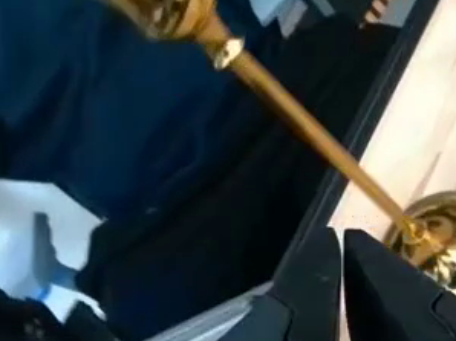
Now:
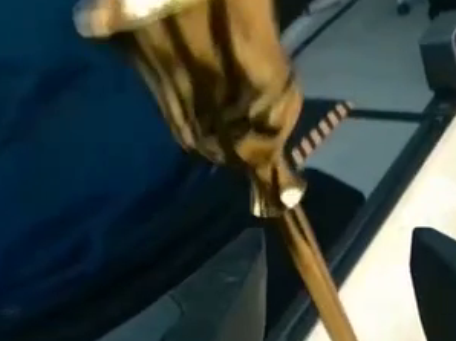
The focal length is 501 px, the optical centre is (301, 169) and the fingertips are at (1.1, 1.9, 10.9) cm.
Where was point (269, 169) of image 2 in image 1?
[210, 31]
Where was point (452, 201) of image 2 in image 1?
out of view
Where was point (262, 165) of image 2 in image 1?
[202, 31]
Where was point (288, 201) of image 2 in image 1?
[231, 50]
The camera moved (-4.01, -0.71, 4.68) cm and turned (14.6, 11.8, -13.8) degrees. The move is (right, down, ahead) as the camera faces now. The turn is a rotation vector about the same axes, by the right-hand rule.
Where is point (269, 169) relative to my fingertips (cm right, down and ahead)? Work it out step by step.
Match in image 1: (210, 31)
Lens distortion: small
Corrected for the turn = (210, 31) rotated by (-14.6, -11.8, 13.8) degrees = (126, 127)
Disparity in x = 126 - 269 = -143 px
Pixels from centre = 126 - 301 = -175 px
Depth = (focal length × move right - pixels from centre × move ahead) / disparity = (501 × (-4.01) - (-175) × 4.68) / (-143) = (-2009.01 - (-819)) / (-143) = -1190.01 / (-143) = 8.3 cm
Right of the camera = (x - centre x) × depth / focal length = (269 - 301) × 8.3 / 501 = -0.5 cm
Down from the camera = (y - centre y) × depth / focal length = (169 - 169) × 8.3 / 501 = 0.0 cm
From the fingertips = (right, down, depth) - fingertips = (-0.5, 0.0, 8.3) - (1.1, 1.9, 10.9) = (-1.6, -1.9, -2.6) cm
Between the fingers? no
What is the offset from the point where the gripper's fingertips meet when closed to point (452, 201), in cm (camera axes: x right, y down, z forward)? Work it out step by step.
Match in image 1: out of view, so can't triangulate
Depth by eye ≈ 28.6 cm
Right of the camera = (x - centre x) × depth / focal length = (452 - 301) × 28.6 / 501 = 8.6 cm
Down from the camera = (y - centre y) × depth / focal length = (201 - 169) × 28.6 / 501 = 1.8 cm
From the fingertips = (right, down, depth) - fingertips = (8.6, 1.8, 28.6) - (1.1, 1.9, 10.9) = (7.5, -0.1, 17.7) cm
Between the fingers? no
